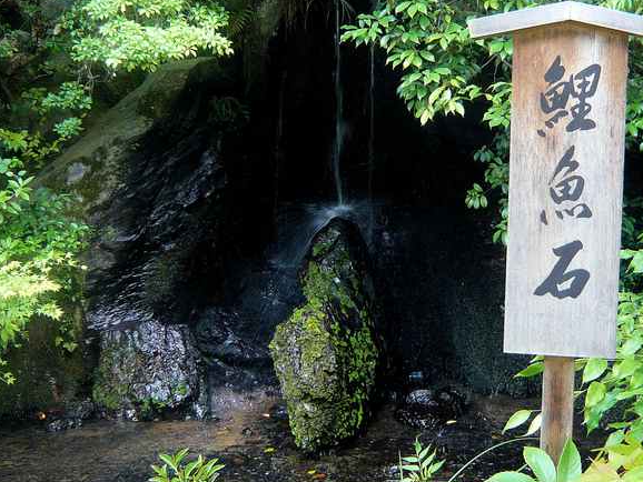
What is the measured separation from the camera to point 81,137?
8.26 m

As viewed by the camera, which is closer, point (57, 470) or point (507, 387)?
point (57, 470)

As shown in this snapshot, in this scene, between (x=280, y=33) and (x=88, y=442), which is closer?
(x=88, y=442)

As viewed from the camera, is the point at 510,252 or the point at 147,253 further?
the point at 147,253

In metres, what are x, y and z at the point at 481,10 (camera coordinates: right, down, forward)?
(1.31, -1.90, 5.82)

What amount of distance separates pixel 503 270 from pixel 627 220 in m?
2.01

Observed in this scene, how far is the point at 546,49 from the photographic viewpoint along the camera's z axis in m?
2.47

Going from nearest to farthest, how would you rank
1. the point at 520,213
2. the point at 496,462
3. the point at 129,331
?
the point at 520,213 < the point at 496,462 < the point at 129,331

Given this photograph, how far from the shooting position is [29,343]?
7.66 m

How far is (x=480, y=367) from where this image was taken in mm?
8220

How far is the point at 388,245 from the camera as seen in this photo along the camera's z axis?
8916 millimetres

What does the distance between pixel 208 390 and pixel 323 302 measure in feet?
5.18

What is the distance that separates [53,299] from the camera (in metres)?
7.60

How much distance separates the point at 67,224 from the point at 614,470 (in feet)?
21.8

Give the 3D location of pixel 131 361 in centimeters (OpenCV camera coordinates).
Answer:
(-186, 118, 773)

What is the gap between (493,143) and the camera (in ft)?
26.4

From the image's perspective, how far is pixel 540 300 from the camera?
2535mm

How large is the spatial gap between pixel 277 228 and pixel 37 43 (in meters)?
3.41

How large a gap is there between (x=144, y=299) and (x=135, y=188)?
1.18 meters

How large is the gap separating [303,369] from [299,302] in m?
2.00

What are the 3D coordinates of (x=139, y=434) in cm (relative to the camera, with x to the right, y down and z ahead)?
(-164, 176, 719)

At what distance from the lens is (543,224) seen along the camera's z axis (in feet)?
8.25

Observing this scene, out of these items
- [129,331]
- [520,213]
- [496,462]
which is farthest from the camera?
[129,331]
